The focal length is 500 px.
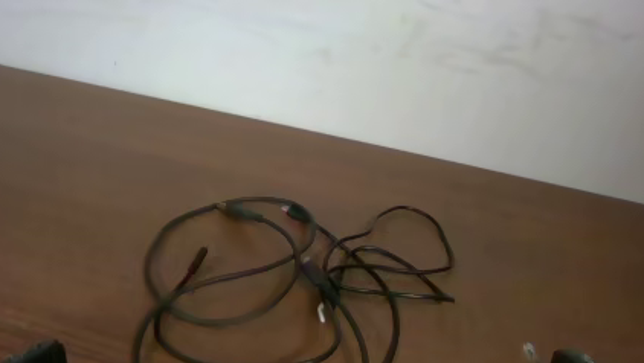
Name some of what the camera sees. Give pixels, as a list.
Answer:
- cables (316, 273)

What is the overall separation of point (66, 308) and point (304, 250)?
0.594 feet

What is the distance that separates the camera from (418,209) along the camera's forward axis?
50.2cm

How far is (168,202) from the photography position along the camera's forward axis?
438 millimetres

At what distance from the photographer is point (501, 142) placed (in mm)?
608

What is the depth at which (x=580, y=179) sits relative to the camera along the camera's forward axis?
0.615 metres

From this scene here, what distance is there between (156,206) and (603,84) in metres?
0.498

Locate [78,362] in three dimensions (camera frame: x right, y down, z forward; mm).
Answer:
(-141, 105, 281)

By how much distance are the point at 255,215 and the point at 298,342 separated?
141 mm

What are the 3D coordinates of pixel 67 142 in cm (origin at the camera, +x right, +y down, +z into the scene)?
(-26.0, -4.0, 50.0)

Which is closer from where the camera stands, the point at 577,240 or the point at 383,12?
the point at 577,240

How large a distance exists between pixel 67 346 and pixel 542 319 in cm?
33.9

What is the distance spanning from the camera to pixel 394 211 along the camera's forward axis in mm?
493

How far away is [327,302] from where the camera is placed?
0.359 m

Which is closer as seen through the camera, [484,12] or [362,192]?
[362,192]

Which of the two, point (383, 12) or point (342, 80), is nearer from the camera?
point (383, 12)

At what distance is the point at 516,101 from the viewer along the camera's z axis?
0.584 meters

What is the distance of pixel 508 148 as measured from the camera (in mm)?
610
